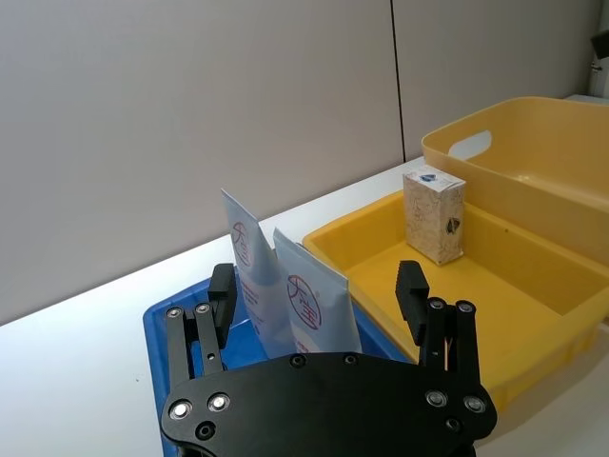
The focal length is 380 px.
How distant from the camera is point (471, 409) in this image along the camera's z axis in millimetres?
108

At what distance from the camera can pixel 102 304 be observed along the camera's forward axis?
18.69 inches

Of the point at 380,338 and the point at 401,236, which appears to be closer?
the point at 380,338

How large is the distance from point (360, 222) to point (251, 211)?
214 mm

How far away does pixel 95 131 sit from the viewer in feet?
1.426

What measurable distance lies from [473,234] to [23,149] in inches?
19.76

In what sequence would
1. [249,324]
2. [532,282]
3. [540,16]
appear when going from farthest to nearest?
[540,16] → [249,324] → [532,282]

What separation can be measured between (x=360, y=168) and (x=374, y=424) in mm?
587

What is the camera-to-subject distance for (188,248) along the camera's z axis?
0.562 meters

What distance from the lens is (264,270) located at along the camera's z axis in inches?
10.43

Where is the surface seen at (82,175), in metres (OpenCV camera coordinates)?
(-0.267, -0.065, 0.448)

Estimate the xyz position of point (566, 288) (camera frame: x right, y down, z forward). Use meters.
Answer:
(0.234, 0.052, 0.330)

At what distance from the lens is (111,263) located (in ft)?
1.682

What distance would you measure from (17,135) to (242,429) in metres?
0.445

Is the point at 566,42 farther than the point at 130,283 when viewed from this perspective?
Yes

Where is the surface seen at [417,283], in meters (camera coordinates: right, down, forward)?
(0.051, 0.024, 0.167)

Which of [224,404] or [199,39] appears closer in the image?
[224,404]

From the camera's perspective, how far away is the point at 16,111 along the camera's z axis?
39.0cm

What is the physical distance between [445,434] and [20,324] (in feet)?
1.758

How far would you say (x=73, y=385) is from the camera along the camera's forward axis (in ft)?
1.228

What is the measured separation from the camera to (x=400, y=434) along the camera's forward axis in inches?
4.02

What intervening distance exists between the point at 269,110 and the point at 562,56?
2.054ft

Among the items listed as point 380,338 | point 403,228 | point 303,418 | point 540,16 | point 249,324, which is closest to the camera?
point 303,418
